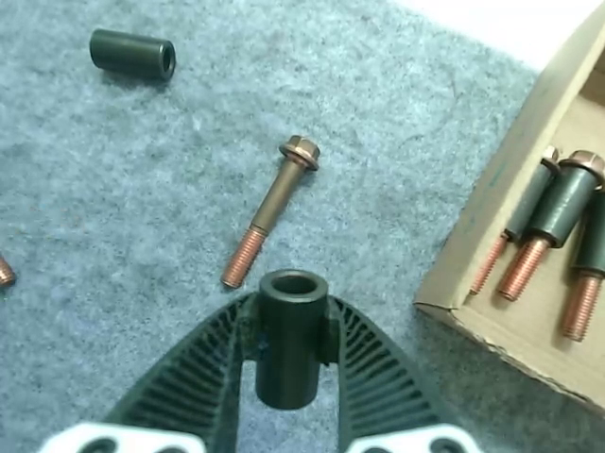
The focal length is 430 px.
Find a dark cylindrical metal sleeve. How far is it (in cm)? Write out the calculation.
Pixel: (137, 56)
Opposite edges: (129, 74), (135, 35)
Span in the image = sqrt((135 - 129)^2 + (74 - 35)^2) = 39 px
Actual span ≈ 1.8 cm
Depth = focal length * actual span / span in the image = 430 * 1.8 / 39 = 19.8 cm
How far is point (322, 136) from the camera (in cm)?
20.9
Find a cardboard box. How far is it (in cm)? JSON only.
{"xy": [561, 115], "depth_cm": 15.8}
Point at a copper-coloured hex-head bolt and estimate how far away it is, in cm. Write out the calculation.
Pixel: (301, 153)
Opposite edges: (243, 279), (307, 138)
Span in the image = sqrt((307 - 243)^2 + (279 - 138)^2) = 155 px
Actual span ≈ 7.1 cm
Depth = focal length * actual span / span in the image = 430 * 7.1 / 155 = 19.7 cm
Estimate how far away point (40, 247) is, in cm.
19.8
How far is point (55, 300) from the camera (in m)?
0.194
